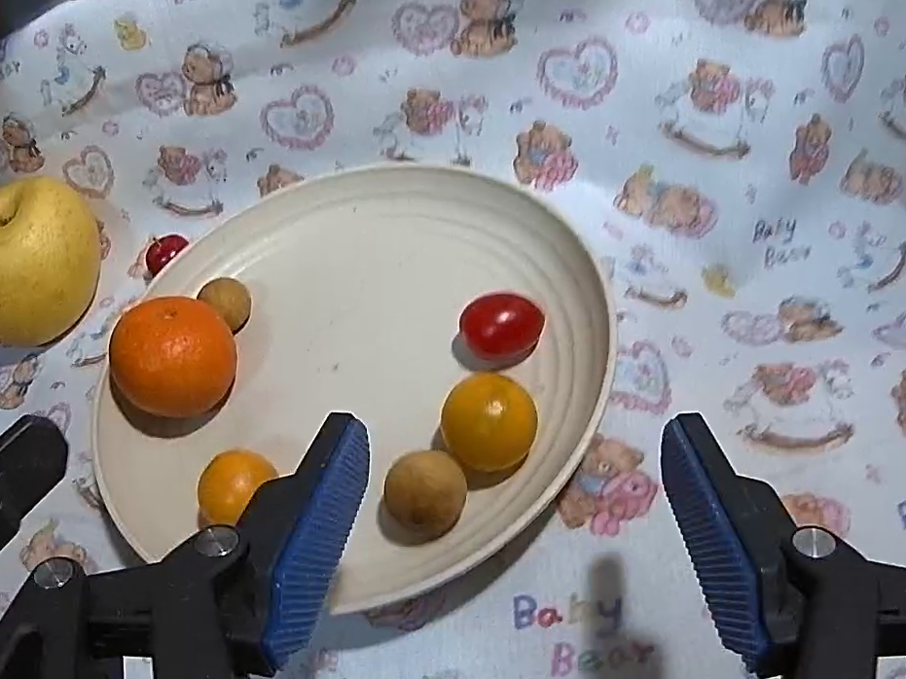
If the orange located at (172, 348) tows the yellow tomato located at (486, 418) behind it, which way is the pair heading in the image, left or right?
1. left
2. right
1.
If a reach ended at the yellow tomato located at (486, 418) instead of the orange located at (172, 348), which way must the arm go to fix it, left or right?
1. left
2. right
1.
